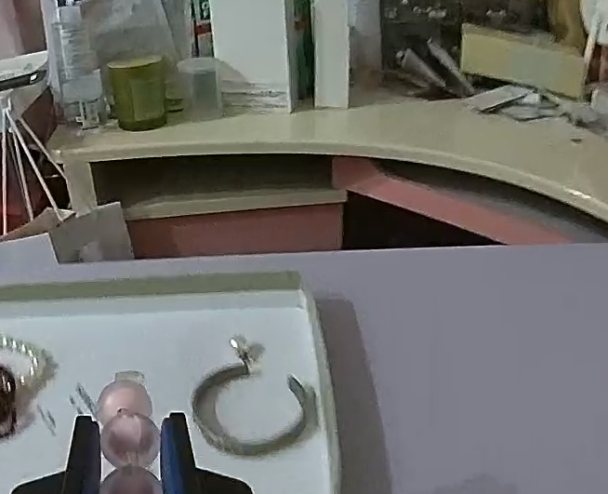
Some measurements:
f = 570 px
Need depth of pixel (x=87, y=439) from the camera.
103 mm

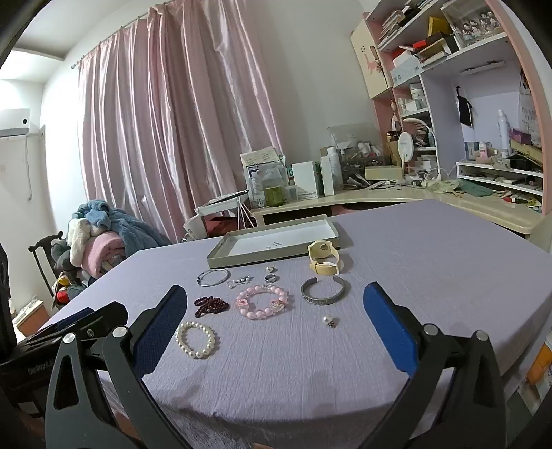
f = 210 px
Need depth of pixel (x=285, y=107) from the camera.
1232 mm

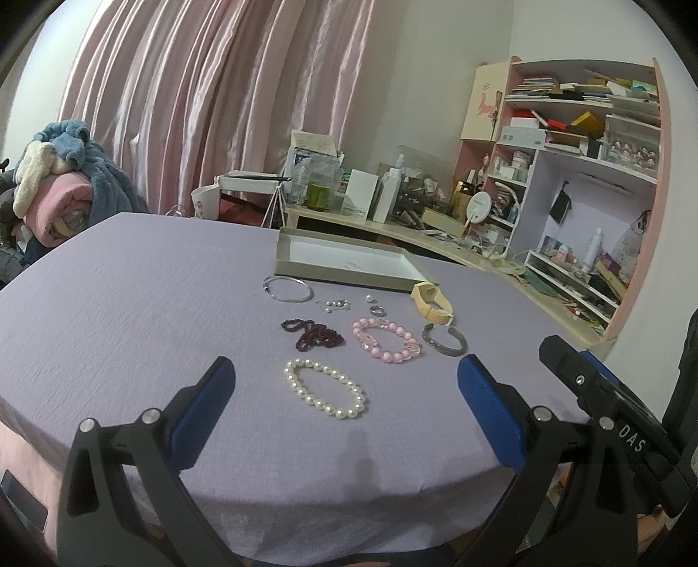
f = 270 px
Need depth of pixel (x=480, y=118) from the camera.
1141 mm

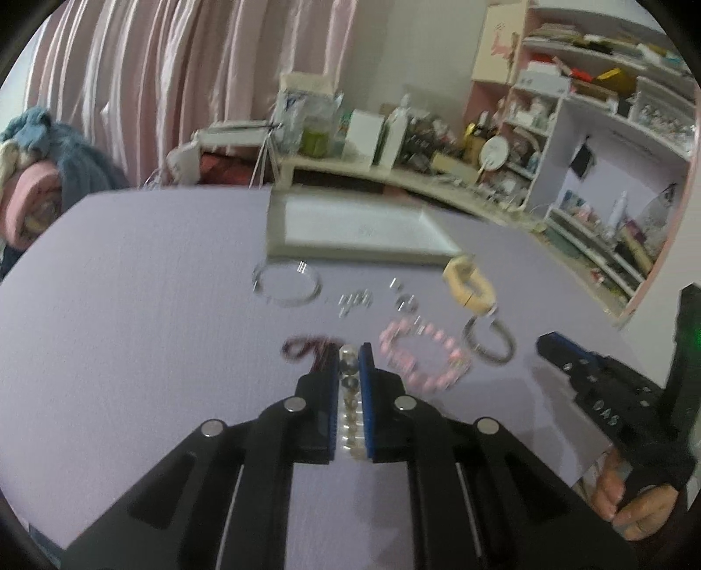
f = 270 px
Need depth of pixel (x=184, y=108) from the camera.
730 mm

